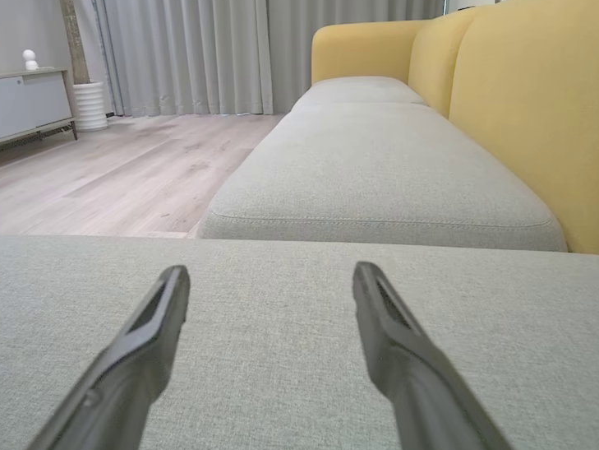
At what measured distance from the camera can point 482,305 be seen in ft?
1.066

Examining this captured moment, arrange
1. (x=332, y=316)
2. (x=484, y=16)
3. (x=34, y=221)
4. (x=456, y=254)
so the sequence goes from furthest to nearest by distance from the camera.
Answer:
(x=34, y=221) > (x=484, y=16) > (x=456, y=254) > (x=332, y=316)

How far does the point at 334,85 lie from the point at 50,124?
188.4 cm

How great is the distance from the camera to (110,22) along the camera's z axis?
3.536 m

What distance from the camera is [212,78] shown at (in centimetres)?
361.3

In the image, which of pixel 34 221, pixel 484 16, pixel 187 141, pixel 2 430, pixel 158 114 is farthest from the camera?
pixel 158 114

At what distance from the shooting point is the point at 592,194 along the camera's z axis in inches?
23.19

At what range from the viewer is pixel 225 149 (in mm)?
2445

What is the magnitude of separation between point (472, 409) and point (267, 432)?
0.555 feet

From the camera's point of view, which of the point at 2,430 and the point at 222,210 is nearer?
the point at 2,430

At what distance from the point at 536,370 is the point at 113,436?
0.271m

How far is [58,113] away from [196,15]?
1500 mm

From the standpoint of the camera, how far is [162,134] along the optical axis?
293.9 centimetres

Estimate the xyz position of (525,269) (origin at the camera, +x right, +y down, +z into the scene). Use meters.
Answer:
(0.211, 0.042, 0.395)

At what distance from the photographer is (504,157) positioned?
0.925 metres

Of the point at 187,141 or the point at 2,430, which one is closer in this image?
the point at 2,430

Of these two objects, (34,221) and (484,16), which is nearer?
(484,16)

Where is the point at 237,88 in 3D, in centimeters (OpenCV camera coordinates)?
(-55.9, -120.6, 361.2)

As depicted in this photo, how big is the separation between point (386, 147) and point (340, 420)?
2.312 feet

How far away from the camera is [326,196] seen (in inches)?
25.43

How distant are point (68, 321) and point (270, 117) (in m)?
3.340

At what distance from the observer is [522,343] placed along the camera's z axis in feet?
0.925

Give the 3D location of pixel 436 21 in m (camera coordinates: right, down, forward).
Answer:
(0.661, -0.985, 2.063)
